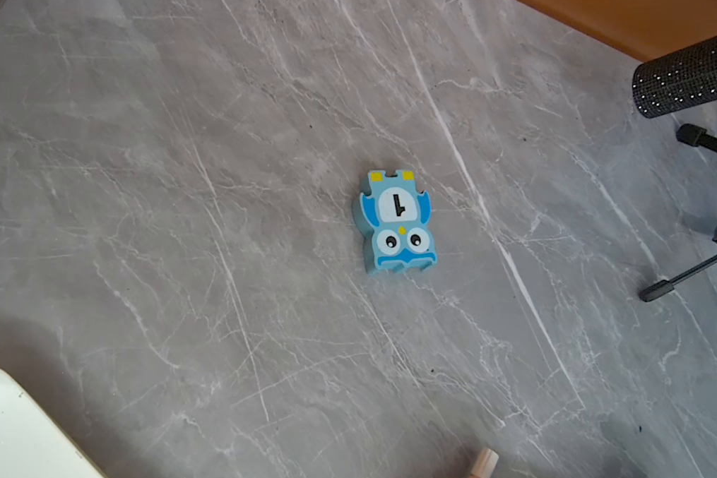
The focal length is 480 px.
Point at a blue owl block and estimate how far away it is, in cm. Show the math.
Pixel: (393, 210)
Endpoints: (388, 175), (399, 271)
Size in pixels = sqrt((399 - 388)^2 + (271 - 175)^2) = 97 px
Physical size ≈ 6.6 cm
Distance from the camera = focal length * physical size / size in pixels = 480 * 6.6 / 97 = 32.7 cm
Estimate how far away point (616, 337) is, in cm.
37.4
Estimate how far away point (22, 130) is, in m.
0.320
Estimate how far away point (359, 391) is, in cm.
32.2
